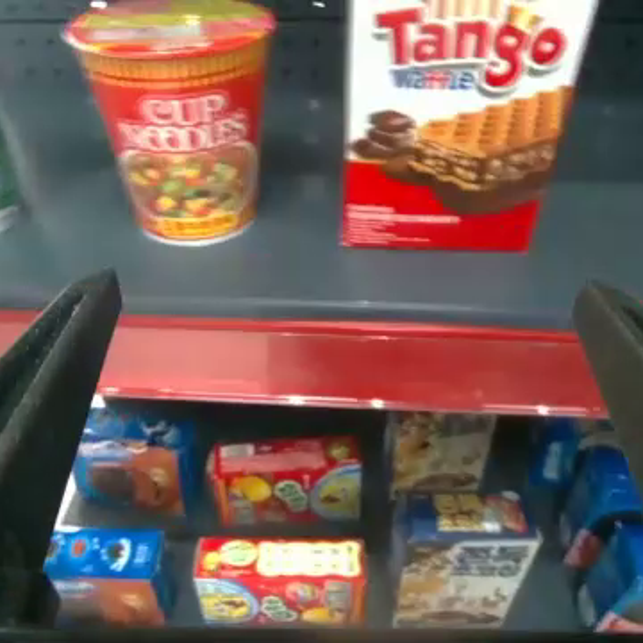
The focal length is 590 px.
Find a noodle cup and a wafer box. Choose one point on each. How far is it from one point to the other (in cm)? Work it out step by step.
Noodle cup: at (172, 116), depth: about 25.9 cm
Wafer box: at (465, 116), depth: about 26.0 cm
Offset in the image plane: about 13.0 cm
Depth offset = 26.0 - 25.9 = 0.1 cm
Straight-line distance = sqrt(offset in the image plane^2 + depth offset^2) = sqrt(13.0^2 + 0.1^2) = 13.0 cm
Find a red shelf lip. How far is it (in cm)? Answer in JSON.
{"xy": [300, 349], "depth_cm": 26.9}
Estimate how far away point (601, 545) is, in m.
0.554
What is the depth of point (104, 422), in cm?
60.5
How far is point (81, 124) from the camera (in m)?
0.434
